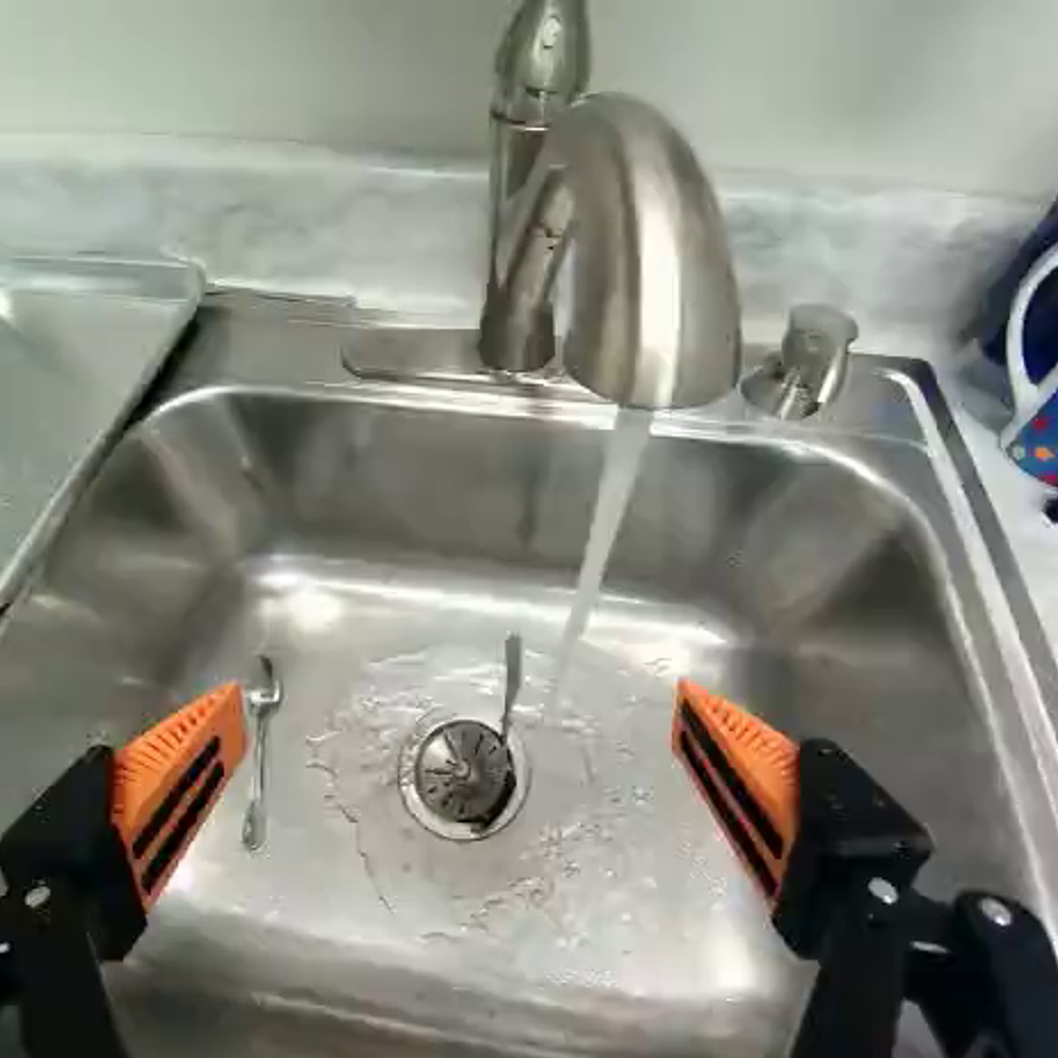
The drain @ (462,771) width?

roughly 11.1 cm

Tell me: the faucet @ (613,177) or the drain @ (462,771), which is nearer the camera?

the faucet

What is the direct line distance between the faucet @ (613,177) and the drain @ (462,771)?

roughly 43.4 cm

